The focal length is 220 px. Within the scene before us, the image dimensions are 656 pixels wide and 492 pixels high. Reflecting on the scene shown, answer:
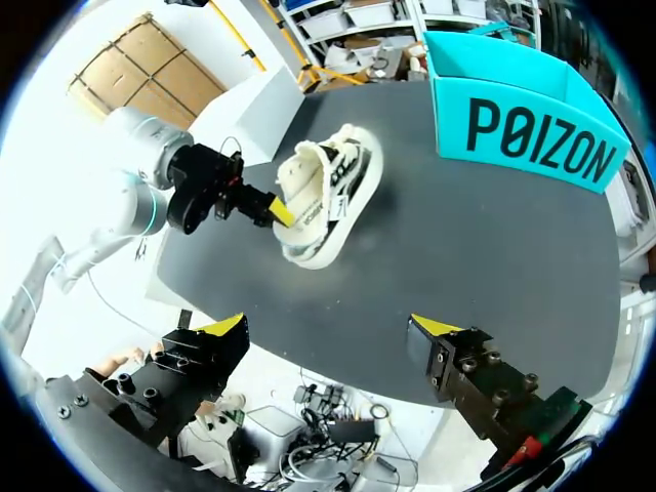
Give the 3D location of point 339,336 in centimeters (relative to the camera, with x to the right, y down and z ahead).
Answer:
(1.3, 12.7, 27.5)

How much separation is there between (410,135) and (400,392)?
16.71 inches

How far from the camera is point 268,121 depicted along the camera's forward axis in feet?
1.487

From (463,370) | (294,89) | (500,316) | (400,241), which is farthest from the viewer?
(294,89)

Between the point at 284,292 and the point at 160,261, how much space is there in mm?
557

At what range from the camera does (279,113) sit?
48.4 centimetres

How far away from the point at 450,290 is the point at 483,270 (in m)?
0.055

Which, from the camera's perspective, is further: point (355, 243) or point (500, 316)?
point (355, 243)

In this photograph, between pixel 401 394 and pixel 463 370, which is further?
pixel 401 394

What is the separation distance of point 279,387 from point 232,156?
1149 mm

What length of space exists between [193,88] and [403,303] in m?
1.756

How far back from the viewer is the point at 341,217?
0.996 feet

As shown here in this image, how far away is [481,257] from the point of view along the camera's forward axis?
23.8 centimetres

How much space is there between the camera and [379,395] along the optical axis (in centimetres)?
22.4

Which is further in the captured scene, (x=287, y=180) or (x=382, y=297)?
(x=287, y=180)

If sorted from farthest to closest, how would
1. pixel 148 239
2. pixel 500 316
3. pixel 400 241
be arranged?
pixel 148 239
pixel 400 241
pixel 500 316

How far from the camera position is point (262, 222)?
0.941 ft

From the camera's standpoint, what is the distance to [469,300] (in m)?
0.225

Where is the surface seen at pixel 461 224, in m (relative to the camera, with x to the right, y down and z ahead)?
(0.186, -0.026, 0.264)

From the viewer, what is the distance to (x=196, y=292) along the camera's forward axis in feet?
1.407

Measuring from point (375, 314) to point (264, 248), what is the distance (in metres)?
0.230

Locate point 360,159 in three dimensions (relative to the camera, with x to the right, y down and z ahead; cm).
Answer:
(4.6, -12.8, 31.0)

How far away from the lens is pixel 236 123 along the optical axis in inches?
14.69
